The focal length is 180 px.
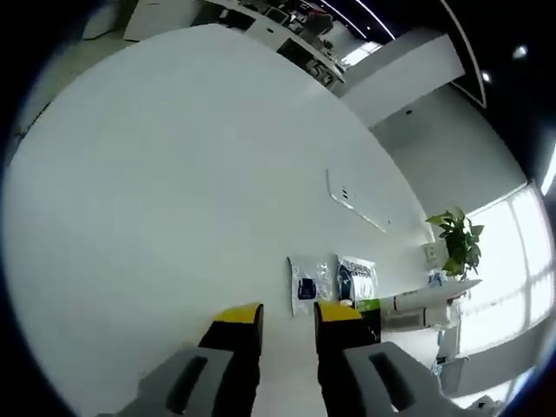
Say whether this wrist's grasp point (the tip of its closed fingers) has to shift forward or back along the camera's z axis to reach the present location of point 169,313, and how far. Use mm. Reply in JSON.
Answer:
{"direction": "back", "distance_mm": 27}

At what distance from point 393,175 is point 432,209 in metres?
1.777

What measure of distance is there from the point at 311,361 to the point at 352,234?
0.639 ft

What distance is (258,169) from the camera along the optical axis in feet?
0.649

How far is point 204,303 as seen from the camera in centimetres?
11.6

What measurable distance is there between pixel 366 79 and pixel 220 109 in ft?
7.712

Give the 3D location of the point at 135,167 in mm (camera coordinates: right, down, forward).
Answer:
(-127, -45, 110)

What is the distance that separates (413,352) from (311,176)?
1.814ft

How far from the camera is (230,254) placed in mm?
144

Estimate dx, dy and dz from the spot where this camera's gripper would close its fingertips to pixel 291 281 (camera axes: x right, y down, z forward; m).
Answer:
(0.008, 0.009, 0.049)

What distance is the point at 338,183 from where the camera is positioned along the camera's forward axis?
0.303m

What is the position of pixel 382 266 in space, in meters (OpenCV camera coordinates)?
(0.187, 0.089, 0.315)

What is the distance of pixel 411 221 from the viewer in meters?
0.651

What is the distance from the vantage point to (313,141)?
1.006ft

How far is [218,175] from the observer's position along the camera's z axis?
163 mm

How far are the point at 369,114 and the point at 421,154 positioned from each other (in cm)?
97.2

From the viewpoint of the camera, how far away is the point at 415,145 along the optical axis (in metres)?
2.124

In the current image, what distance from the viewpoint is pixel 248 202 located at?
174 mm

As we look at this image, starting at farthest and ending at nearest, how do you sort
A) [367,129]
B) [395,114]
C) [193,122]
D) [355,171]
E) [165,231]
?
[395,114] → [367,129] → [355,171] → [193,122] → [165,231]

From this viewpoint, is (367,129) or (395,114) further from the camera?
(395,114)

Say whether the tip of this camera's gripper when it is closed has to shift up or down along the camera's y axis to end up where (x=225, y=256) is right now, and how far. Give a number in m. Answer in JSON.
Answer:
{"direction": "up", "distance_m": 0.021}

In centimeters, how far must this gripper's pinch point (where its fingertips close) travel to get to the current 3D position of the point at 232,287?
4.2

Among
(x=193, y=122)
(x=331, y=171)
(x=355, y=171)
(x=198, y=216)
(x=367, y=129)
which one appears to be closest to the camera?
(x=198, y=216)

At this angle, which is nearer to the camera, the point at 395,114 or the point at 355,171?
the point at 355,171

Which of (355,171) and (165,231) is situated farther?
(355,171)

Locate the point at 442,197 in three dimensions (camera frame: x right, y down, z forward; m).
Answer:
(2.003, -0.292, 1.708)

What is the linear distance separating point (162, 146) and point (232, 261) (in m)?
0.125
